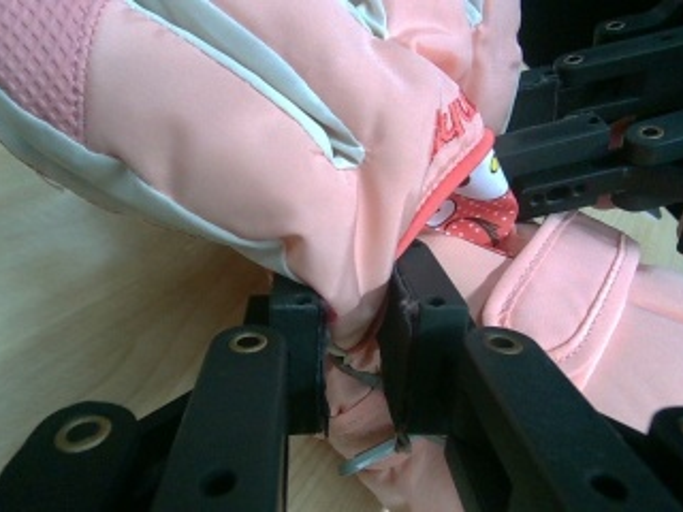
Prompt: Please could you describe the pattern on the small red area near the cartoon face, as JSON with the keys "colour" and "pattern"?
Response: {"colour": "red", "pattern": "white dots"}

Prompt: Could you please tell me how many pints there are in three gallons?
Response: 24 pints

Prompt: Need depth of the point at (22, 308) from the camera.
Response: 14.0 centimeters.

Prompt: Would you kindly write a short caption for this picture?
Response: Robot gripper grasping a pink padded glove

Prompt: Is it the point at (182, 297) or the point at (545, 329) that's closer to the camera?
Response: The point at (545, 329).

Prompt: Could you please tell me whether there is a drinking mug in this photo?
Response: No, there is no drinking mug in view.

